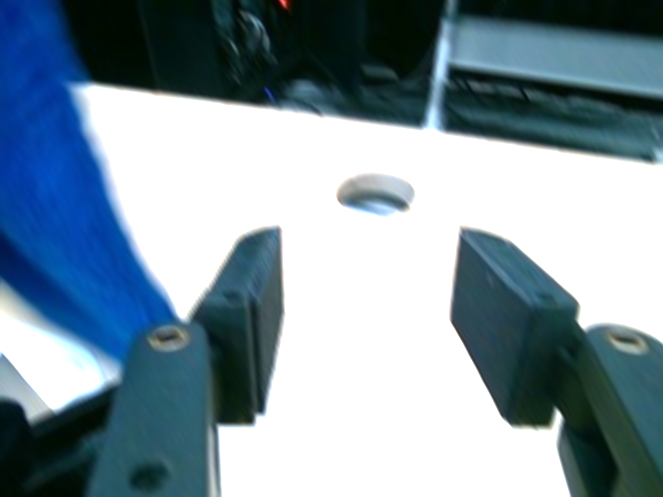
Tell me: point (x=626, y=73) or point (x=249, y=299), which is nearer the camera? Looks like point (x=249, y=299).
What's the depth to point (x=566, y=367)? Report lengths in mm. Somewhere near 71mm.
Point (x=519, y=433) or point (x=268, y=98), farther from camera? That's point (x=268, y=98).
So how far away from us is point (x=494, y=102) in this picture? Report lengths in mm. Roughly 1729mm from the viewpoint.
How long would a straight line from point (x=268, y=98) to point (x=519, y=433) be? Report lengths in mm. approx 1743mm
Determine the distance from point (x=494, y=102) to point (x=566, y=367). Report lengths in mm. Around 1854mm, point to point.
